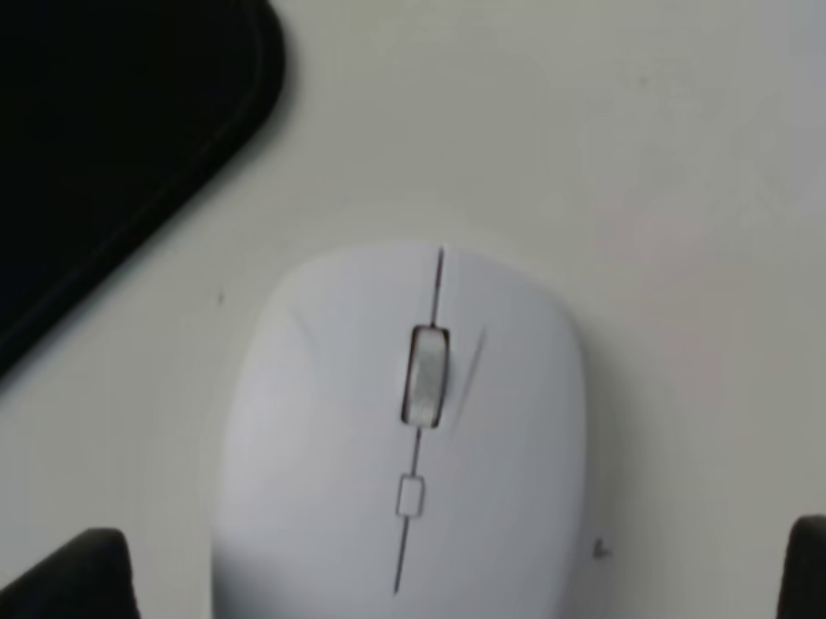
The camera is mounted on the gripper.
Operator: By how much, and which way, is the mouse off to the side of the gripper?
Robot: Left by 0.9 centimeters
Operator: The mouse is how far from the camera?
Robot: 14.8 centimeters
